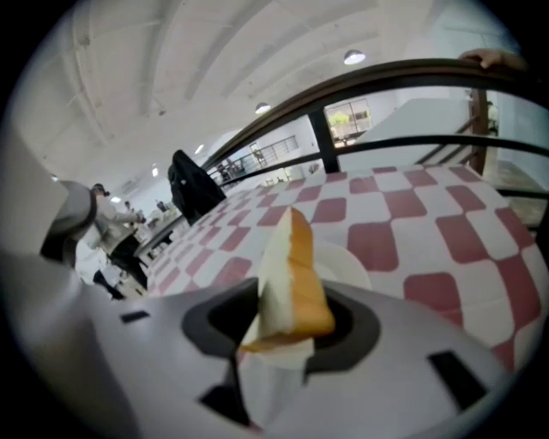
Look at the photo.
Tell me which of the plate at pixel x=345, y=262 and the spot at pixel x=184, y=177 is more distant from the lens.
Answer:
The spot at pixel x=184, y=177 is further away.
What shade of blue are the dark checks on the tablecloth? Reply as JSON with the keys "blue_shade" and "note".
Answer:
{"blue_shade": null, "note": "The dark checks are not blue; they are a dull red or maroon."}
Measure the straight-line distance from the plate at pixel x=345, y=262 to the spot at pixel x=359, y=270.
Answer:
Roughly 1.8 centimeters in a straight line.
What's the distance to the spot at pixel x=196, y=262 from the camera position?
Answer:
Depth: 27.2 centimeters.
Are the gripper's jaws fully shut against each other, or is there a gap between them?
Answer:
Partly open, with a gap
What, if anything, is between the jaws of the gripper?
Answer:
The gripper is holding what looks like a wedge of bread or cake, pale with a golden-brown edge.
